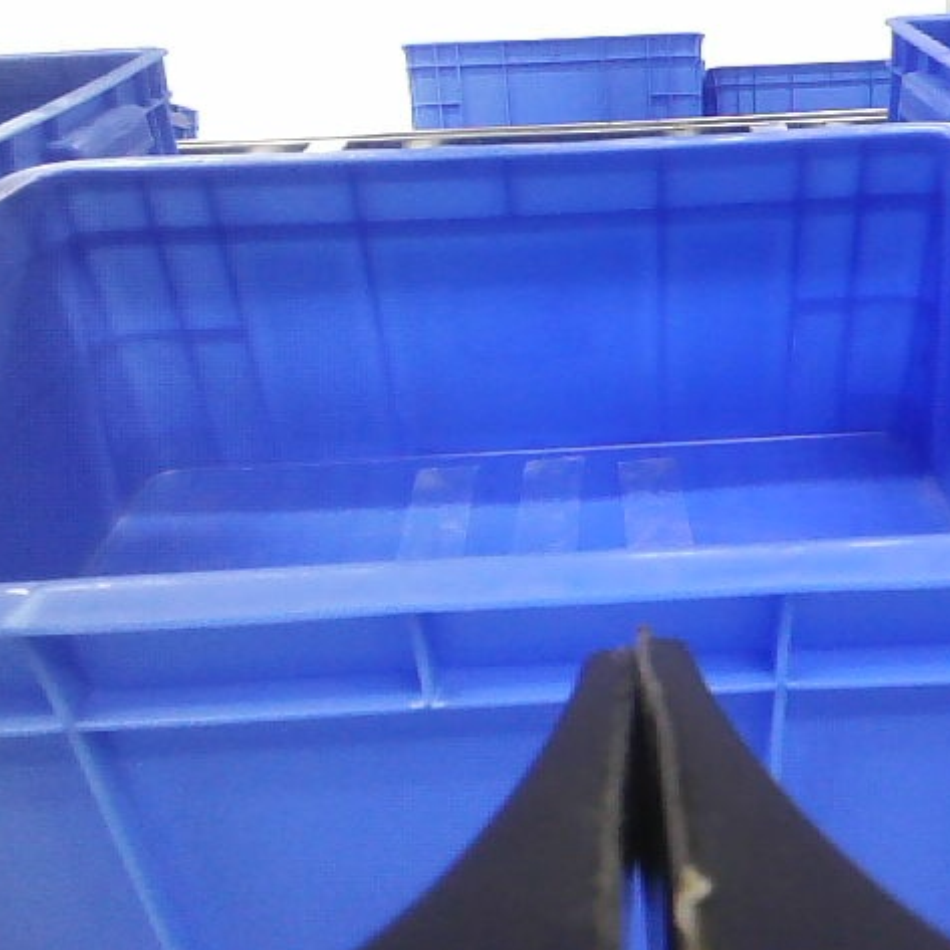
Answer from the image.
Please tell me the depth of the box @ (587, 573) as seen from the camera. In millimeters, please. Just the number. 176
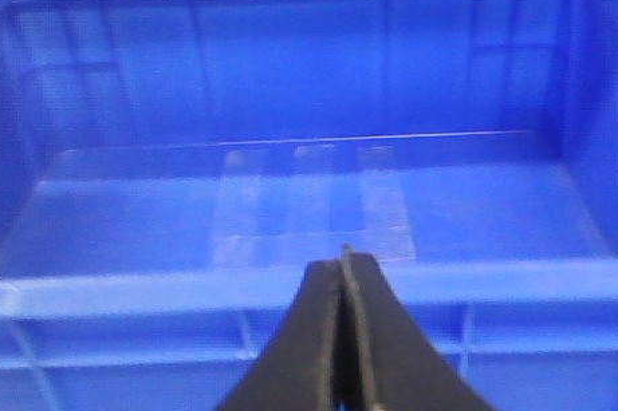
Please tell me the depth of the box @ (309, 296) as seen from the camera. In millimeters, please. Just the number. 97
